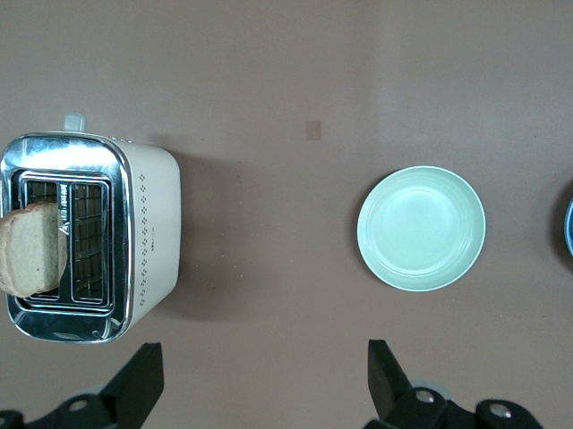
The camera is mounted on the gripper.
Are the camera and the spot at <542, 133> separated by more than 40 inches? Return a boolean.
false
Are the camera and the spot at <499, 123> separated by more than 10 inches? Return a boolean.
true
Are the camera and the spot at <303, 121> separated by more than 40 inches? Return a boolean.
false
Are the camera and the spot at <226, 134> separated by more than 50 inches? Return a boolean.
false
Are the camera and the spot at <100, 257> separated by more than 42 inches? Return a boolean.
false
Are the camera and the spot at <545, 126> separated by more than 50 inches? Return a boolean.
false
